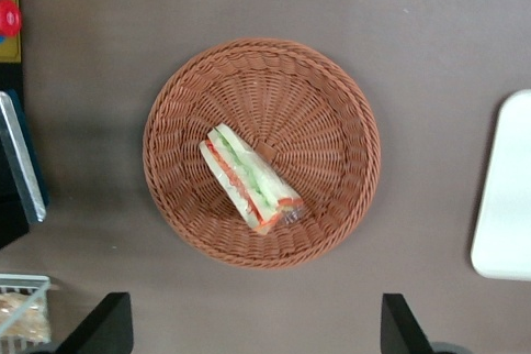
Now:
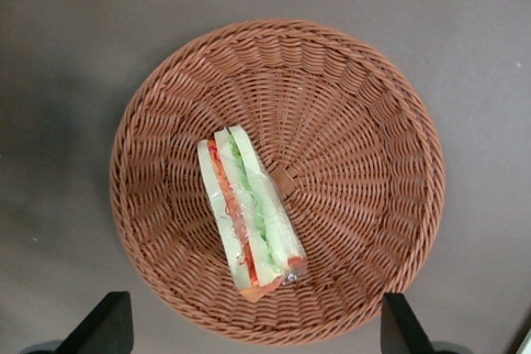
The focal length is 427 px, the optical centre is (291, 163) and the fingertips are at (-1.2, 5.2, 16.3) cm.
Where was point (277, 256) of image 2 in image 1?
[270, 201]
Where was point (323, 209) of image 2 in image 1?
[300, 161]
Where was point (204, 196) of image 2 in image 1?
[216, 179]
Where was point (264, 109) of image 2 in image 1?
[236, 106]
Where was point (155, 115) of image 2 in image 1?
[163, 136]
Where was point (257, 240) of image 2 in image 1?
[255, 195]
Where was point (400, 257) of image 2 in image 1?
[363, 176]
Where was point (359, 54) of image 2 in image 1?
[283, 48]
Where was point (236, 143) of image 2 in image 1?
[223, 136]
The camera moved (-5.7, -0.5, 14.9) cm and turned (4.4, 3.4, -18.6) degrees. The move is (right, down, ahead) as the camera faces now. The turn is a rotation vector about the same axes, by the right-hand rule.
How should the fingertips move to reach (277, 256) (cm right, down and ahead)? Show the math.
Same point in image 1: (270, 201)
Lens distortion: small
Corrected for the turn = (270, 201) rotated by (-4.4, -3.4, 18.6) degrees = (228, 221)
Parallax in x = 228 - 277 = -49 px
Pixels from centre = 228 - 291 = -63 px
Depth = (focal length · move right - pixels from centre · move ahead) / parallax = (427 · (-5.7) - (-63) · 14.9) / (-49) = (-2433.9 - (-938.7)) / (-49) = -1495.2 / (-49) = 30.5 cm
Right of the camera = (x - centre x) · depth / focal length = (277 - 291) · 30.5 / 427 = -1.0 cm
Down from the camera = (y - centre y) · depth / focal length = (256 - 163) · 30.5 / 427 = 6.6 cm
Offset = (right, down, depth) - fingertips = (-1.0, 6.6, 30.5) - (-1.2, 5.2, 16.3) = (0.2, 1.4, 14.2) cm
If I closed now, would that point be between the fingertips? no
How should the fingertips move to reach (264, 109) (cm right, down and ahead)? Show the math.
Same point in image 1: (236, 106)
Lens distortion: small
Corrected for the turn = (236, 106) rotated by (-4.4, -3.4, 18.6) degrees = (227, 120)
Parallax in x = 227 - 264 = -37 px
Pixels from centre = 227 - 291 = -64 px
Depth = (focal length · move right - pixels from centre · move ahead) / parallax = (427 · (-5.7) - (-64) · 14.9) / (-37) = (-2433.9 - (-953.6)) / (-37) = -1480.3 / (-37) = 40.0 cm
Right of the camera = (x - centre x) · depth / focal length = (264 - 291) · 40.0 / 427 = -2.5 cm
Down from the camera = (y - centre y) · depth / focal length = (109 - 163) · 40.0 / 427 = -5.1 cm
Offset = (right, down, depth) - fingertips = (-2.5, -5.1, 40.0) - (-1.2, 5.2, 16.3) = (-1.3, -10.3, 23.7) cm
If I closed now, would that point be between the fingertips? no
